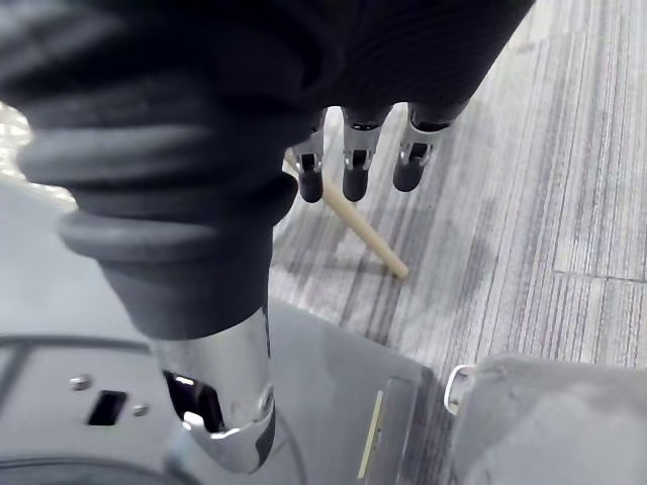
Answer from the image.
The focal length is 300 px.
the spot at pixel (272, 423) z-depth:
9 cm
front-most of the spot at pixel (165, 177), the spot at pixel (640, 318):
the spot at pixel (165, 177)
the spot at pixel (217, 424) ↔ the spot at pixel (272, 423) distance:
2 cm
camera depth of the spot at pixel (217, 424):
7 cm
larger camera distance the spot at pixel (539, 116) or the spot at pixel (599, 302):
the spot at pixel (539, 116)
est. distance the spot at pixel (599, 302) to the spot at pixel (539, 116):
34 cm
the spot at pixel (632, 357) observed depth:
39 cm
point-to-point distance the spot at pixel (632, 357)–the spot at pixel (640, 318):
5 cm
